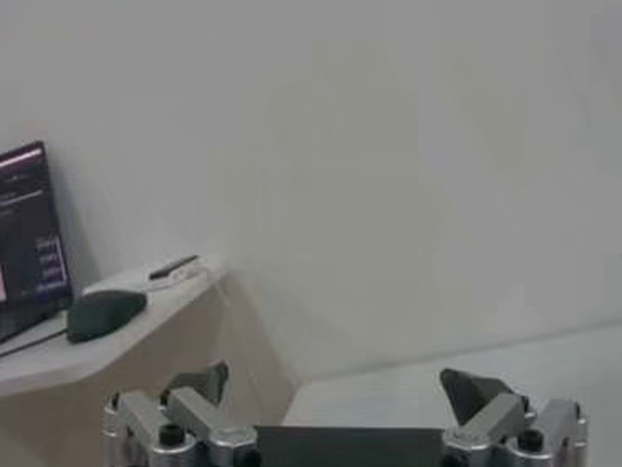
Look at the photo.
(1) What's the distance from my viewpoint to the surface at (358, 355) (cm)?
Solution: ~79.4 cm.
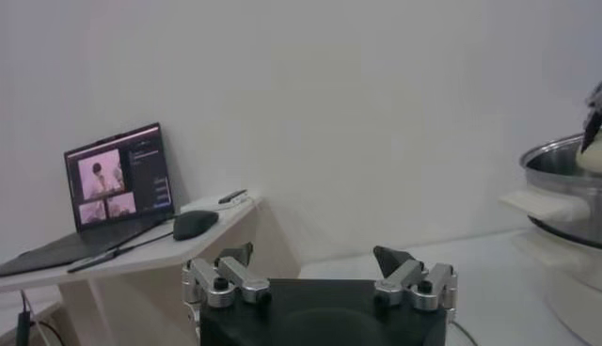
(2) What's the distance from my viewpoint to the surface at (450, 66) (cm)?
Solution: ~65.8 cm.
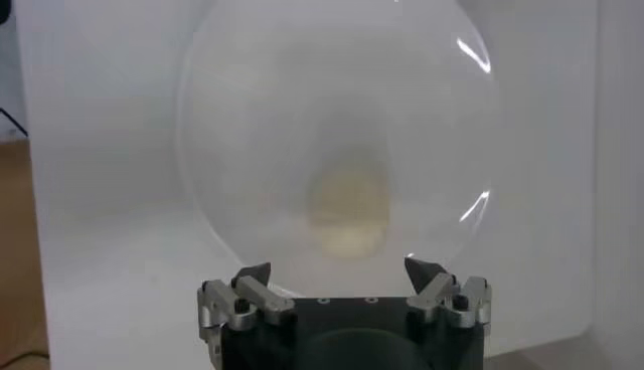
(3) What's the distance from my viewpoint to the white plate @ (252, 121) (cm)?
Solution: ~29.3 cm.
